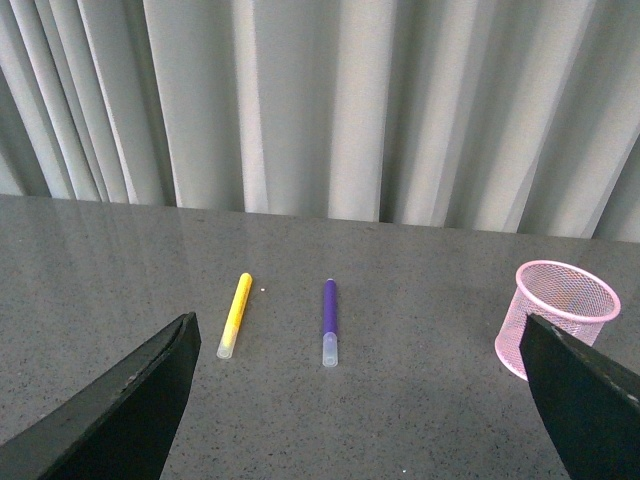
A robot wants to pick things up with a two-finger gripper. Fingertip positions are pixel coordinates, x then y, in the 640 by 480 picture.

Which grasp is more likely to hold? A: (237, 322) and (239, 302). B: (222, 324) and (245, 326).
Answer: B

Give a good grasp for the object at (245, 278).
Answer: [[223, 311], [253, 313]]

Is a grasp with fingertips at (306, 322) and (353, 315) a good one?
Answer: Yes

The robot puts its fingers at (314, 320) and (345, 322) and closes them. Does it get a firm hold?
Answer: Yes

